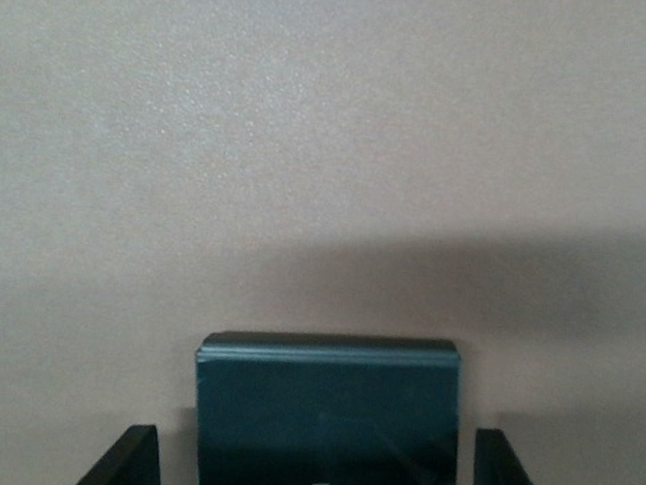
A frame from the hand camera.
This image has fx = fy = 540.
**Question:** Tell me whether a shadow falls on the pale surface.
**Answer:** Yes, there is a soft, dark shadow across the right side of the surface.

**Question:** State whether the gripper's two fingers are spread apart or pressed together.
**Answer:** Spread apart

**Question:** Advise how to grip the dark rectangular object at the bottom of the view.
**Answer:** Grip it gently by its opposite sides

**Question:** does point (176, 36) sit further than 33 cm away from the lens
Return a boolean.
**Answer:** false

